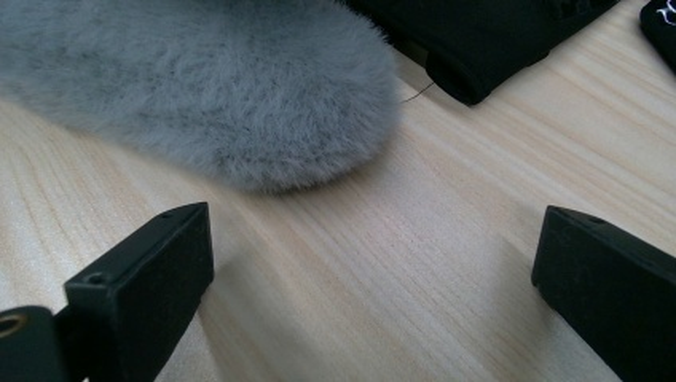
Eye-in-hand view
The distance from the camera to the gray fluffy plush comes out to 4.2 inches.
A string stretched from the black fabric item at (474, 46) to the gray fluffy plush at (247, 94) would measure 3.2 inches.
